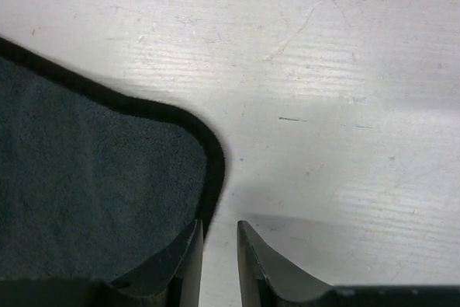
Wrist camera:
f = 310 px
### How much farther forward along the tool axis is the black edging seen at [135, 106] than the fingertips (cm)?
6.5

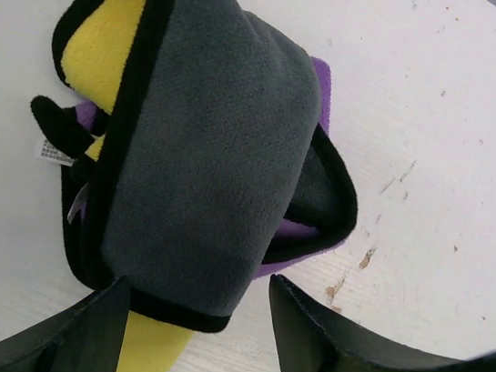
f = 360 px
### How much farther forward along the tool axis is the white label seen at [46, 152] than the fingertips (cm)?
7.1

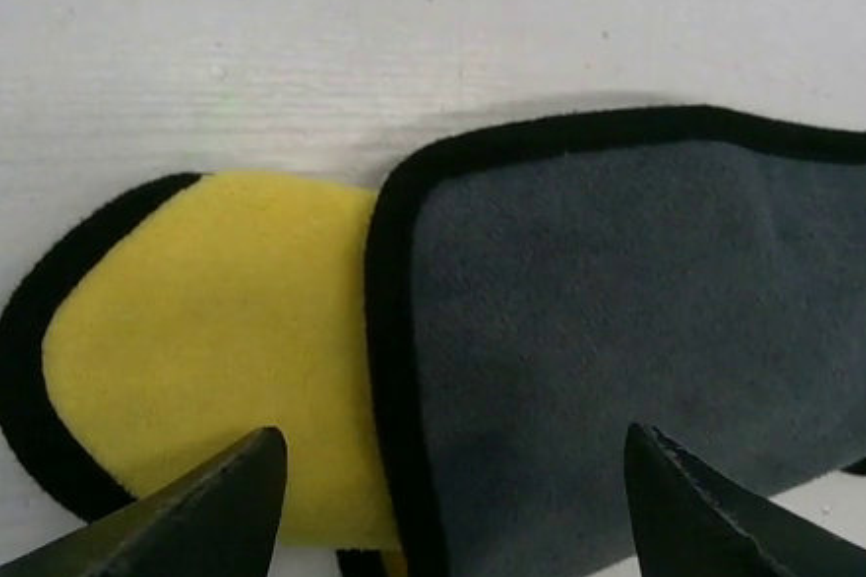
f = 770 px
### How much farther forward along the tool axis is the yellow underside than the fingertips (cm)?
1.6

